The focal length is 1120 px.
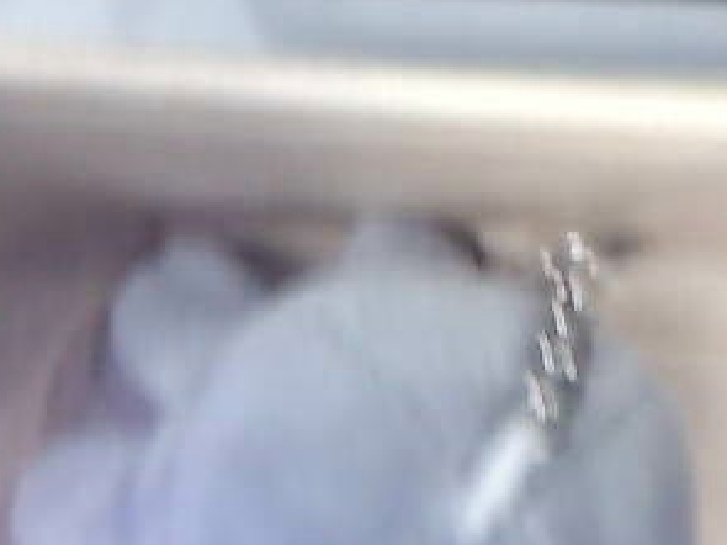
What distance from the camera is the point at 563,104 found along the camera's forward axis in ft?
0.379

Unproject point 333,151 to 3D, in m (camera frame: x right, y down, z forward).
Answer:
(-0.003, -0.014, 0.127)

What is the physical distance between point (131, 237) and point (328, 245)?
27 mm

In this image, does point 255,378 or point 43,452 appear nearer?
point 255,378

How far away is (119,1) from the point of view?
0.161 meters

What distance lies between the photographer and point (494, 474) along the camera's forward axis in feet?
0.362

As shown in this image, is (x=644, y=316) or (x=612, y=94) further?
(x=644, y=316)

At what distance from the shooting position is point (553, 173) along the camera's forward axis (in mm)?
131

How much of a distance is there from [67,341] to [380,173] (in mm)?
56

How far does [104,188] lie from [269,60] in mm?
34

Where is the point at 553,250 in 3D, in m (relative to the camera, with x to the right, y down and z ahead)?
(0.027, -0.003, 0.158)

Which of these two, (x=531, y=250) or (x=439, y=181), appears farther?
(x=531, y=250)

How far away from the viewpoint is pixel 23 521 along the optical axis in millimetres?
157

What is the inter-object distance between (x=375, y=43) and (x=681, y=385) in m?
0.067

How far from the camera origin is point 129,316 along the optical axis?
0.506 ft

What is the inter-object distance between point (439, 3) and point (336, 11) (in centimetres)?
1.5

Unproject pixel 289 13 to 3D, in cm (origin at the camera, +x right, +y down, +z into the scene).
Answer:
(-1.1, -3.7, 16.0)

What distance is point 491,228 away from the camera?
15.5 cm

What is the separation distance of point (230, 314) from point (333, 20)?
0.148ft

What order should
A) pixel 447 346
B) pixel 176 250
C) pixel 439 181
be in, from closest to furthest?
pixel 447 346 → pixel 439 181 → pixel 176 250

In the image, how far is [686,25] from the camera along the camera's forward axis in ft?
0.521

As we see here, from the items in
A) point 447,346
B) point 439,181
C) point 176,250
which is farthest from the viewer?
point 176,250

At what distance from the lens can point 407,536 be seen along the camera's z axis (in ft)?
0.363
